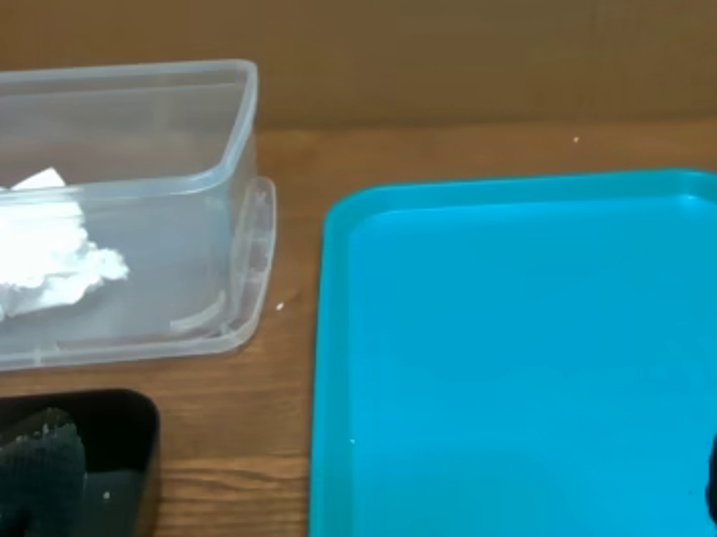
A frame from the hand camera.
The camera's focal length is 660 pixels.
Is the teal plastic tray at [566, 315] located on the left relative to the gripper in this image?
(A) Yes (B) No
B
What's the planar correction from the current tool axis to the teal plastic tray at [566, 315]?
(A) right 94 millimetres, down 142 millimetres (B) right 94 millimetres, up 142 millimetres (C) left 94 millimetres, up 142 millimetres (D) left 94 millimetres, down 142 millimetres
A
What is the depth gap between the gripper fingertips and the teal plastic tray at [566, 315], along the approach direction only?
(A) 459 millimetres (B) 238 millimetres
B
